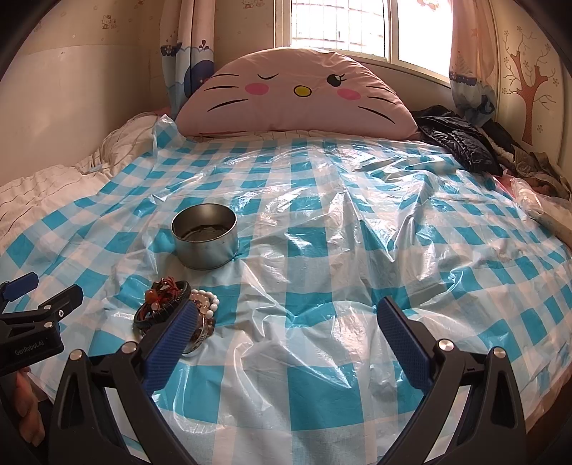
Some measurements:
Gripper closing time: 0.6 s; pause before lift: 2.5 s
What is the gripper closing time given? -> 0.6 s
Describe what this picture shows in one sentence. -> Black gripper arms reach over a bed covered with a shiny checked plastic sheet, on which sit a metal bowl and a small pile of hair ties and beaded accessories, with a cat-face pillow at the far end.
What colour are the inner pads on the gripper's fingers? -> Dark blue
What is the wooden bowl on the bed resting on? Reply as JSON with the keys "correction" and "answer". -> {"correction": "The bowl is metal, not wooden", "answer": "a shiny checked plastic sheet"}
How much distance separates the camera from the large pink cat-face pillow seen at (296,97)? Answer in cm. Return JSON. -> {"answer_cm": 77.3}
